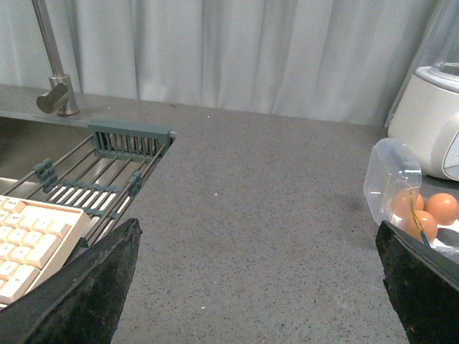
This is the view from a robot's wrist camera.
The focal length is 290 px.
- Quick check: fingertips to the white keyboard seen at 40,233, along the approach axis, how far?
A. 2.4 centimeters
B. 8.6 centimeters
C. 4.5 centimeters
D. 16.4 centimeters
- D.
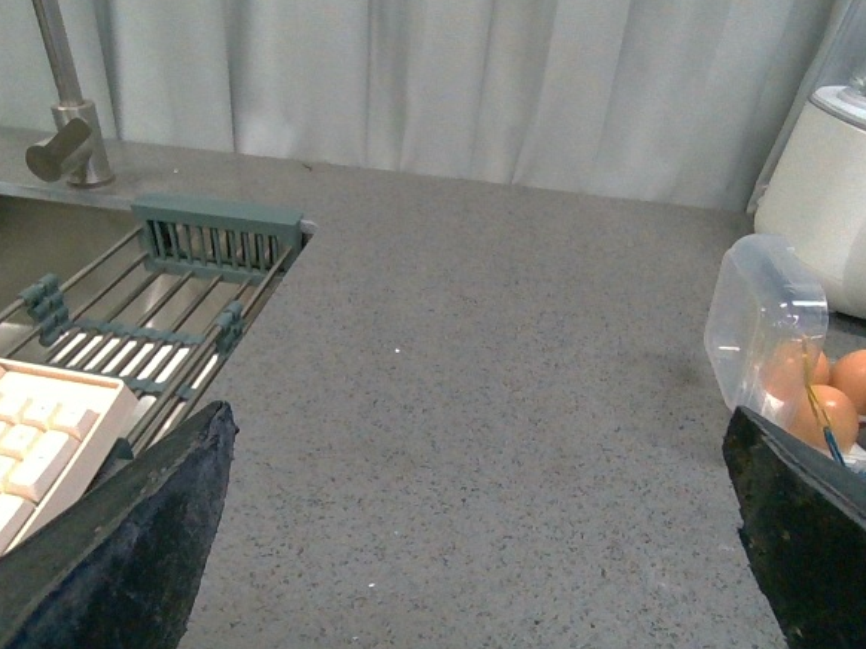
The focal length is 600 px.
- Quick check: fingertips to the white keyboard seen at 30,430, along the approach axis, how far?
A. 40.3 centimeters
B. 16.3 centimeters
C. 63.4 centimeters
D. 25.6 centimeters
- B.
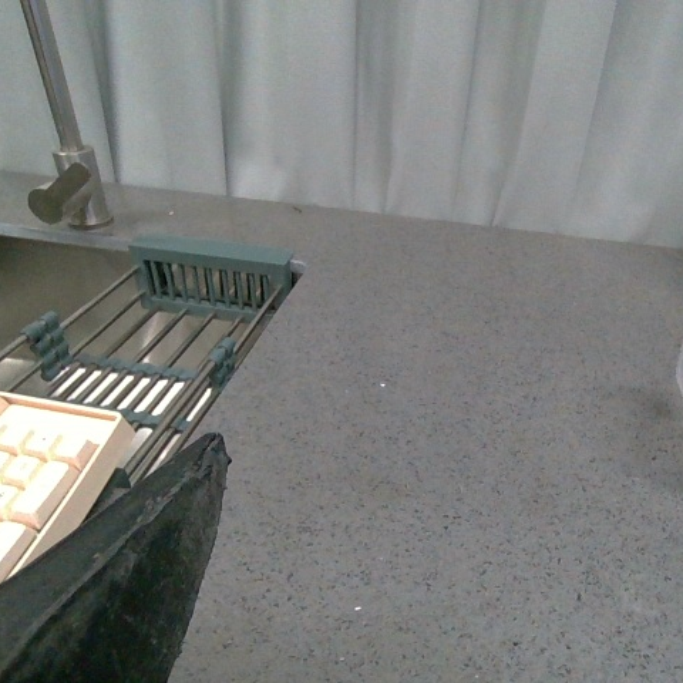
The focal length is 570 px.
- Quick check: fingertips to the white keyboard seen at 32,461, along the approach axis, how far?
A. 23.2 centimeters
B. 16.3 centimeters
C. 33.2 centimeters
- B.
